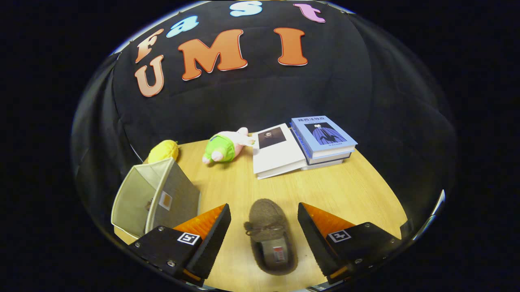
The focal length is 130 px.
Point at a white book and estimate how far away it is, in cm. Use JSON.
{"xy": [278, 158], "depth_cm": 40.1}
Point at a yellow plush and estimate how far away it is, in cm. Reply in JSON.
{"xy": [165, 151], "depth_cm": 47.5}
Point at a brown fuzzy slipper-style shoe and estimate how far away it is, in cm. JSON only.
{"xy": [268, 231], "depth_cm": 20.1}
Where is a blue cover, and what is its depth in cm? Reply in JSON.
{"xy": [323, 137], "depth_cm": 38.8}
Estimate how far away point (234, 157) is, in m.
0.49
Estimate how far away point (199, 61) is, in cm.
47.0
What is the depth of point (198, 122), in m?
0.70
